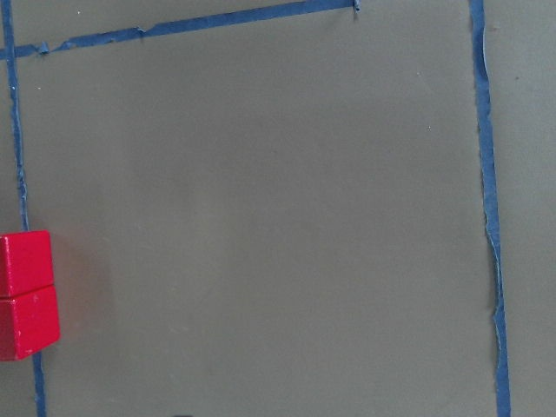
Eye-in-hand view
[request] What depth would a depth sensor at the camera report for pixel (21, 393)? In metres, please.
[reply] roughly 0.369 metres
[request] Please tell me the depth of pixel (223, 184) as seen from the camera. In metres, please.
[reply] roughly 0.338 metres
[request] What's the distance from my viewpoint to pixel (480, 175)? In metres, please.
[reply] roughly 0.310 metres
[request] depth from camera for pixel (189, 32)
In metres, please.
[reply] roughly 0.339 metres
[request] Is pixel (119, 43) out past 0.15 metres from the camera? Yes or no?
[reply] yes
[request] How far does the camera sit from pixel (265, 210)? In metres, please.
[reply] roughly 0.334 metres
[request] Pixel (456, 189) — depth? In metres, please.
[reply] roughly 0.313 metres
